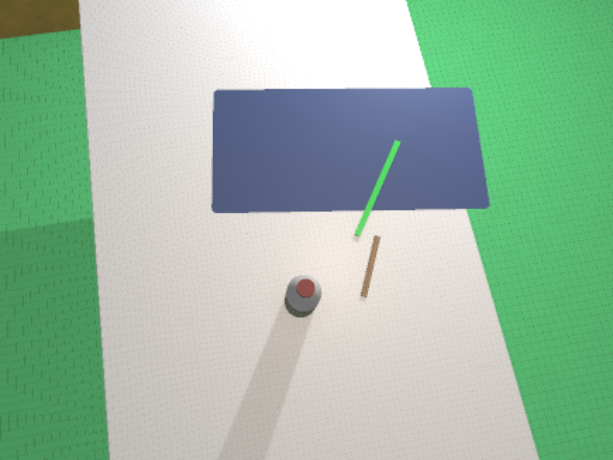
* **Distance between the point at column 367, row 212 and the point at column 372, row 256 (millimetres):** 89
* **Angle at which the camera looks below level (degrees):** 74
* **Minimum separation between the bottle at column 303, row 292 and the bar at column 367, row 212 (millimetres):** 140
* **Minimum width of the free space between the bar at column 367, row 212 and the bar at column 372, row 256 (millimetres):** 26
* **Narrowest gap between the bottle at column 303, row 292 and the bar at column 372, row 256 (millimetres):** 85
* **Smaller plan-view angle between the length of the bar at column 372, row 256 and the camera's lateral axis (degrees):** 75
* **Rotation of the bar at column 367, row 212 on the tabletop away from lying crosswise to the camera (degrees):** 66
